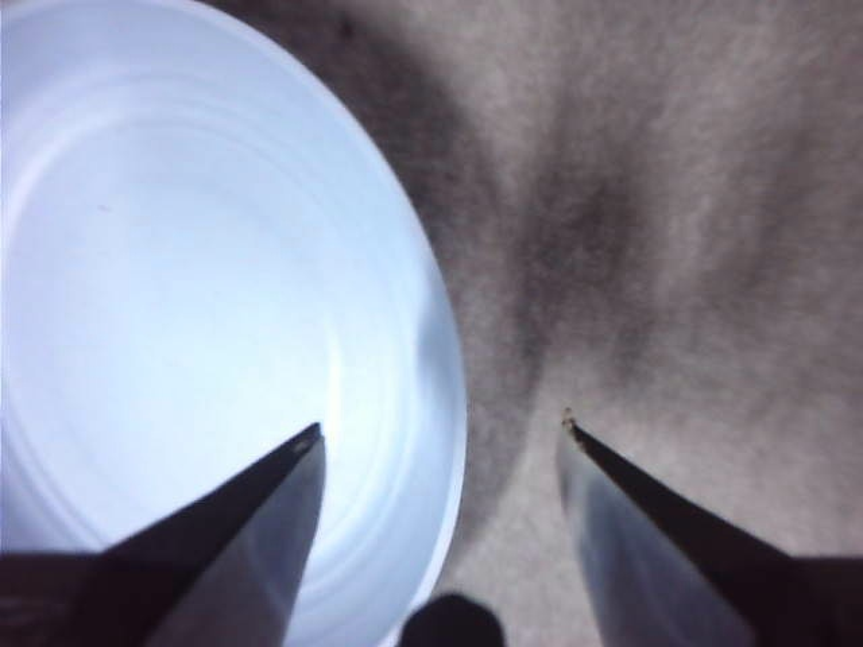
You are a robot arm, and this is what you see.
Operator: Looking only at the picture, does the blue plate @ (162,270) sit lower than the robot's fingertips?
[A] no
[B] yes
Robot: A
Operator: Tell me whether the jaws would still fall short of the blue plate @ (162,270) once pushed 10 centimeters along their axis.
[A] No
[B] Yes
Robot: A
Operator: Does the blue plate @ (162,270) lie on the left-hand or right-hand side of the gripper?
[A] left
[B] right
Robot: A
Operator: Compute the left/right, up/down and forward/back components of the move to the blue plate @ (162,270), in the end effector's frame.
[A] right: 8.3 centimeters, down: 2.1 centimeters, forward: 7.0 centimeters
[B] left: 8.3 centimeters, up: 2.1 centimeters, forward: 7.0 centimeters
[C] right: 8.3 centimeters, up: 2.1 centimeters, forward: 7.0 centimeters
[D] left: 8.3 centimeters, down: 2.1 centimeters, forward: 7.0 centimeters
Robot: B
